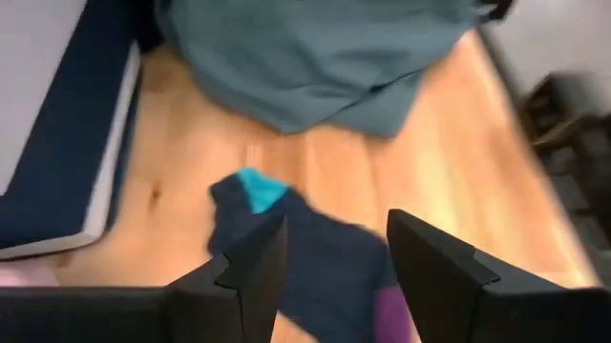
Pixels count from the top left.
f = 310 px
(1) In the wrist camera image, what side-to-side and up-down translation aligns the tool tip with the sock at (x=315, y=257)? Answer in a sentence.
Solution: Shift it 0.5 cm to the left and 7.1 cm down.
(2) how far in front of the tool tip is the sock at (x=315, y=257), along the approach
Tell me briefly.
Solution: Looks like 8.4 cm.
